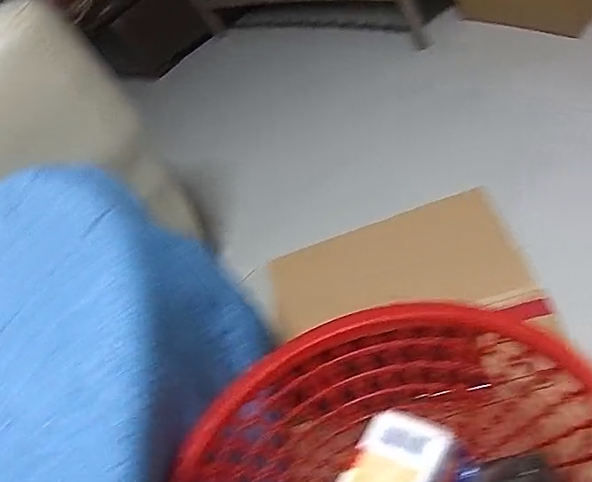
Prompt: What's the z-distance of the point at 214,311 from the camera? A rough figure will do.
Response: 0.4 m

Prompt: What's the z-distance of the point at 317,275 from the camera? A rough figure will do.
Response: 0.5 m

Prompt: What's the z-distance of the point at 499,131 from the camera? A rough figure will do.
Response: 1.3 m

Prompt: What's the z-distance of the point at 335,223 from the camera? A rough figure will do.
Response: 1.3 m

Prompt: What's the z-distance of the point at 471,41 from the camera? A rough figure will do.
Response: 1.7 m

